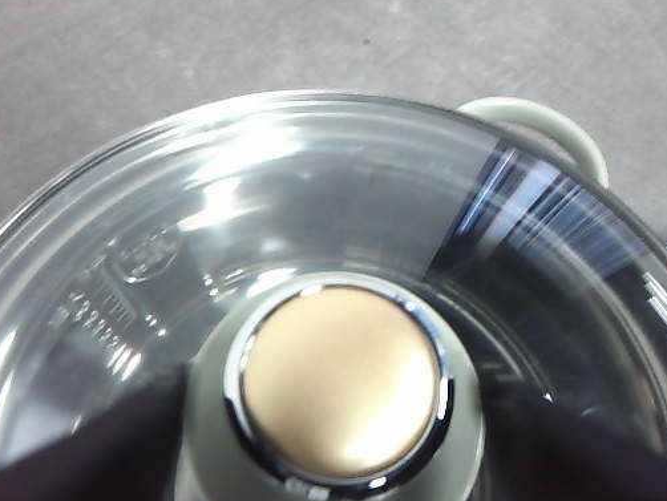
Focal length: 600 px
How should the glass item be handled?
Gently, without knocking or dropping it.

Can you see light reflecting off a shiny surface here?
Yes, bright reflections are visible.

dist the surface at (x=475, y=229) to the surface at (x=574, y=289)?
3.8 cm

Taking depth into account, what's the distance between the lid at (x=300, y=205) and the knob at (x=342, y=398)?
11.0 cm

the depth at the surface at (x=475, y=229)?
21.2 cm

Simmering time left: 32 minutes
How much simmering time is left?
There are 32 minutes of simmering time left.

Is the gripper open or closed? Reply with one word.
Open

